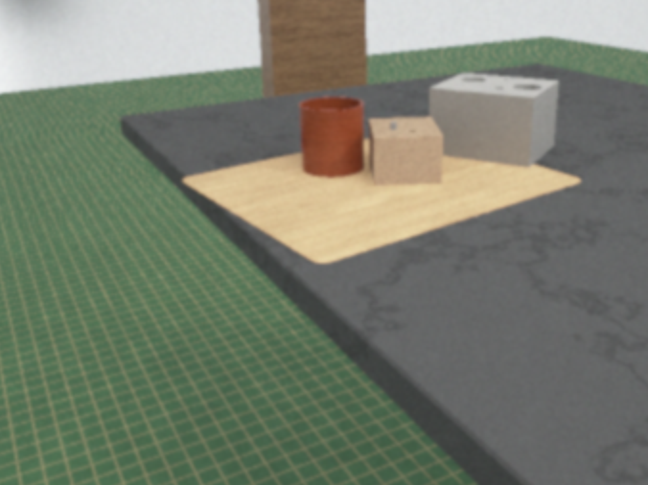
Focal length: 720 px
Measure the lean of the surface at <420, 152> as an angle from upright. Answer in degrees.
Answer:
0
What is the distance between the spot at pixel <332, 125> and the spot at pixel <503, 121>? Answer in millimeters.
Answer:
193
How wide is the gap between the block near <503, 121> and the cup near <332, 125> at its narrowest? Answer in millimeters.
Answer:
88
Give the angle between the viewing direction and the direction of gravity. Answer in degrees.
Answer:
66
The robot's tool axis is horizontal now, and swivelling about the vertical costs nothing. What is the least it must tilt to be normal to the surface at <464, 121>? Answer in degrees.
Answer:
0
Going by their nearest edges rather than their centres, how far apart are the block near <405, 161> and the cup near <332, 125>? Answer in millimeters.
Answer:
7
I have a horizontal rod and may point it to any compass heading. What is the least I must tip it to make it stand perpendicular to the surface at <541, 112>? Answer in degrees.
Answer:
0
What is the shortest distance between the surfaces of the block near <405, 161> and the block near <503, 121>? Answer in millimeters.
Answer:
27
